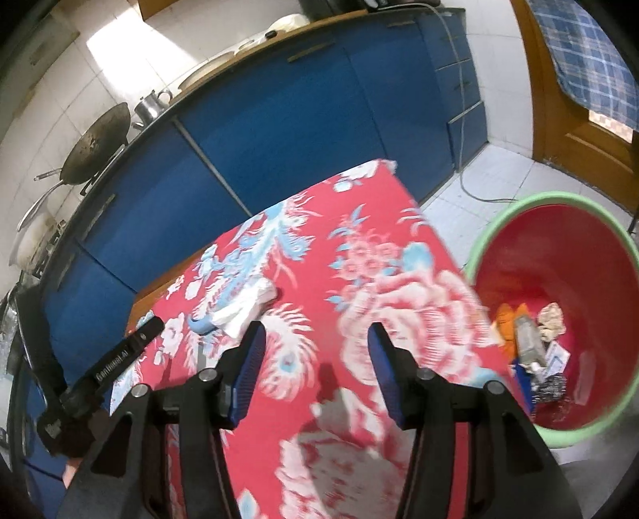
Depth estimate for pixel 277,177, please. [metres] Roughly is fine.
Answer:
Depth: 0.59 metres.
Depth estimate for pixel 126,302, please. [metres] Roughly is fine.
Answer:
Depth: 0.52 metres.
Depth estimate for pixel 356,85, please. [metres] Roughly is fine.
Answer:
Depth: 0.55 metres.
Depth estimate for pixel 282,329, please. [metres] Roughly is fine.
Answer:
Depth: 0.22 metres.
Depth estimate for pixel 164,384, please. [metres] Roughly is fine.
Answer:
Depth: 0.25 metres.
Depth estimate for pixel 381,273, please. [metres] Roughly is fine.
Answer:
Depth: 0.21 metres.
